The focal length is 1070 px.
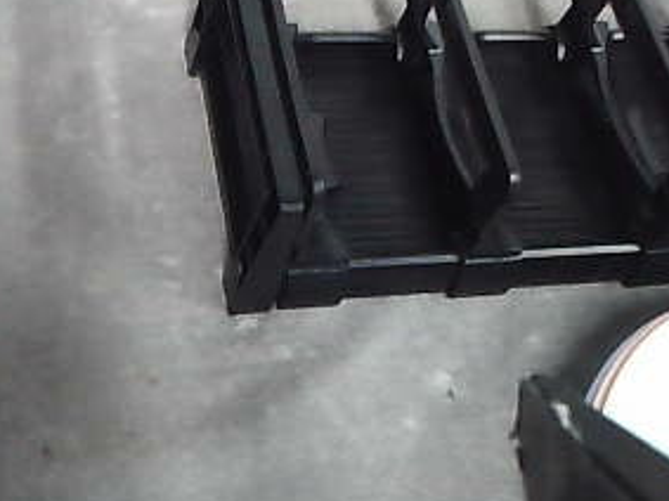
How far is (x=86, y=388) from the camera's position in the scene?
0.365 metres

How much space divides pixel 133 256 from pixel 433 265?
11.1cm

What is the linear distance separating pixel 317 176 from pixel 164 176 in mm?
98

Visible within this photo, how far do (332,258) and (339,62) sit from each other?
0.348ft

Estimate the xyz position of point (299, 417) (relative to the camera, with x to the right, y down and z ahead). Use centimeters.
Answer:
(-1.3, 5.8, 38.2)

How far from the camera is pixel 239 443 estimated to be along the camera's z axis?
1.219ft

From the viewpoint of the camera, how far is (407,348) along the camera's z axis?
0.406 m

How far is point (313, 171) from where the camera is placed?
0.334m

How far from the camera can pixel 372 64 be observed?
0.456 metres

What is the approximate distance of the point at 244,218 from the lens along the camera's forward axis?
38.7 centimetres

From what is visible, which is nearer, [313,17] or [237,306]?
[237,306]

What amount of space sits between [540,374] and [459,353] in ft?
0.103

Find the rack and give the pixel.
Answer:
(556, 159)

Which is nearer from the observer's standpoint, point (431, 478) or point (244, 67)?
point (244, 67)

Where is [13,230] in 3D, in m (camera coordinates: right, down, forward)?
(-0.117, -0.007, 0.383)

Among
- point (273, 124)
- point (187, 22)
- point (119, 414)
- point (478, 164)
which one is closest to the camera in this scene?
point (273, 124)

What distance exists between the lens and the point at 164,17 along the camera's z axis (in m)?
0.445

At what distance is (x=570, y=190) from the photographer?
1.444 feet
